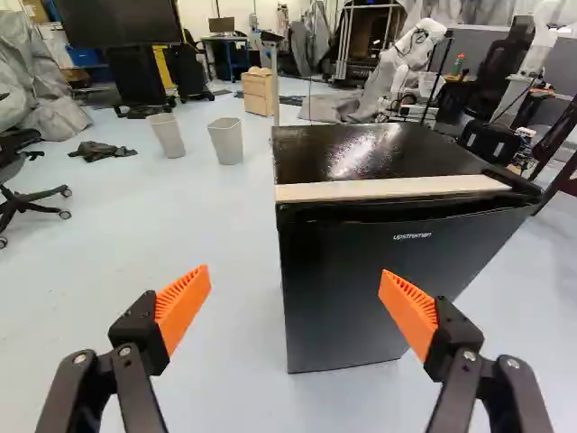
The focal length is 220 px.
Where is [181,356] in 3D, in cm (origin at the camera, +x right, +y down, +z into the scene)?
(-46.2, 52.7, 85.5)

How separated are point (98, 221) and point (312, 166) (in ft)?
5.803

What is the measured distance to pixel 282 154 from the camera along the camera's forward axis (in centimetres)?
48.6

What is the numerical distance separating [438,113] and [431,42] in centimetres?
70.9

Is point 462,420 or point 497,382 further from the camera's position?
point 497,382

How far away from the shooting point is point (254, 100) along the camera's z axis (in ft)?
10.644

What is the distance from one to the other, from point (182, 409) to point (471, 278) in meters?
0.978

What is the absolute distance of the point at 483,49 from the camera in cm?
221.2

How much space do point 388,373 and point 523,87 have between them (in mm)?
1867

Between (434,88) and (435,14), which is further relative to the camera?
(435,14)

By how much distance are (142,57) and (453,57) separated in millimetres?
4011

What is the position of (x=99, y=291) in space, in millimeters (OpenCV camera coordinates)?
(-997, 338, 1071)

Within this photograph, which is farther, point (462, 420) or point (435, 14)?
point (435, 14)

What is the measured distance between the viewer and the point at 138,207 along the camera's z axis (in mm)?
1609

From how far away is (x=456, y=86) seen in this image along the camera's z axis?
83.00 inches

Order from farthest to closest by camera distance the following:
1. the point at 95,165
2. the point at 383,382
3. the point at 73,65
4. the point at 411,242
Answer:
1. the point at 73,65
2. the point at 95,165
3. the point at 383,382
4. the point at 411,242

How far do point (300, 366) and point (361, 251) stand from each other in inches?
24.52

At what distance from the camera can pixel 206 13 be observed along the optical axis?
5.083 metres

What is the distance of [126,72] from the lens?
3106 millimetres

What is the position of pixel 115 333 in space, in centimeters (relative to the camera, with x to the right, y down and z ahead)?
(-8.9, 5.3, 10.4)

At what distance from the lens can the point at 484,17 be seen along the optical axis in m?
2.525

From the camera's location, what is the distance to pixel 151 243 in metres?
1.330

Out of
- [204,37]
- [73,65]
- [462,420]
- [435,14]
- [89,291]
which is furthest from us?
[204,37]
